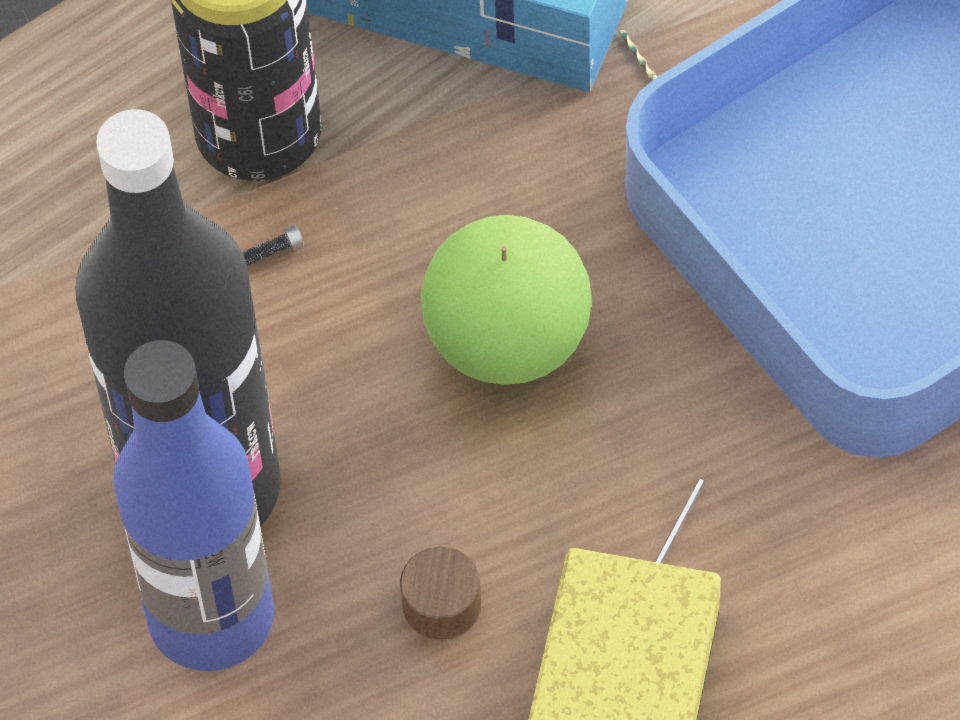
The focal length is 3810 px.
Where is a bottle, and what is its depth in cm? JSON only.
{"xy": [172, 297], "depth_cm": 162.7}
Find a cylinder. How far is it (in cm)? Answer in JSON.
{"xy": [440, 593], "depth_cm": 176.5}
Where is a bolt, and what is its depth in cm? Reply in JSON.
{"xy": [275, 245], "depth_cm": 188.0}
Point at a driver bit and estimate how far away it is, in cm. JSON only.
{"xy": [680, 521], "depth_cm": 180.4}
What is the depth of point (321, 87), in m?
1.94
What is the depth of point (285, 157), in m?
1.89
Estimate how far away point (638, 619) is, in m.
1.74
